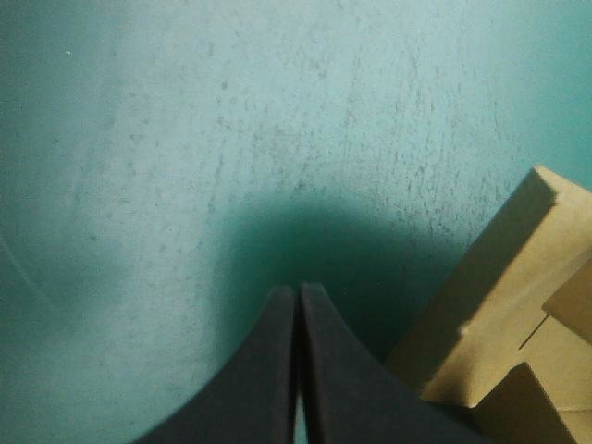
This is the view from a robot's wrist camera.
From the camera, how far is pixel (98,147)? 9.2 inches.
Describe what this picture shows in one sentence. A dark gripper points in from the bottom edge over a worn, speckled teal-green surface, with a brown cardboard box partly visible at the lower right.
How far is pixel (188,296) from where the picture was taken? 9.9 inches.
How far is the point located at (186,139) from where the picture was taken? 10.1 inches.
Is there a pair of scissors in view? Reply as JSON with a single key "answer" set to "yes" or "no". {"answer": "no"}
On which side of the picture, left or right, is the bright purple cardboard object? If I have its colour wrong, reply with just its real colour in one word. Brown
